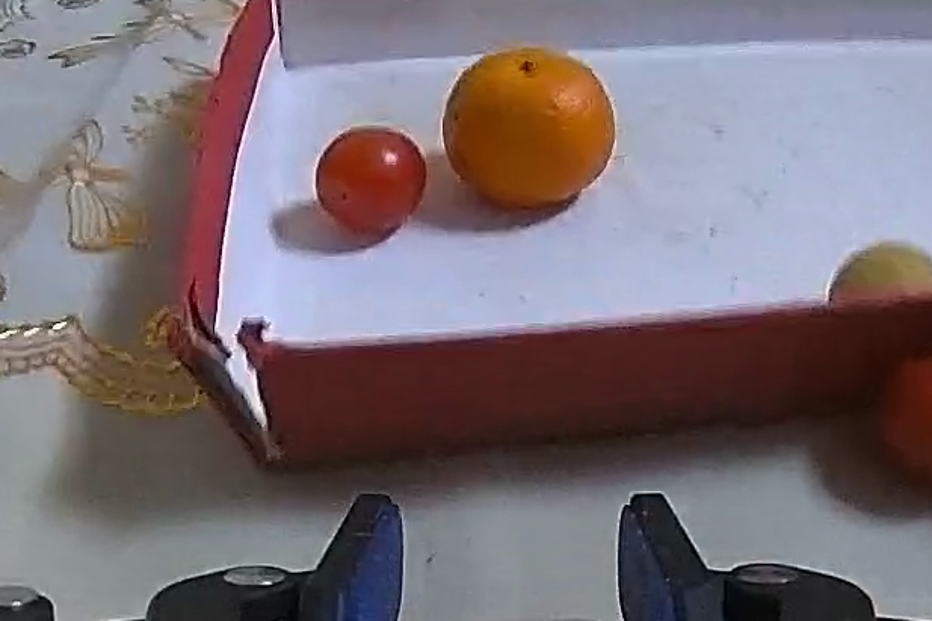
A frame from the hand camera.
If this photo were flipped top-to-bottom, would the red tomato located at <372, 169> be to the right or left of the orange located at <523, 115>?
left
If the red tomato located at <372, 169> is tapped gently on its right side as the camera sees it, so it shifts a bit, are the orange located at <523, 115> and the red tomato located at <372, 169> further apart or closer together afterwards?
further apart
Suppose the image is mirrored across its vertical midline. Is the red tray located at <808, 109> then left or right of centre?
left
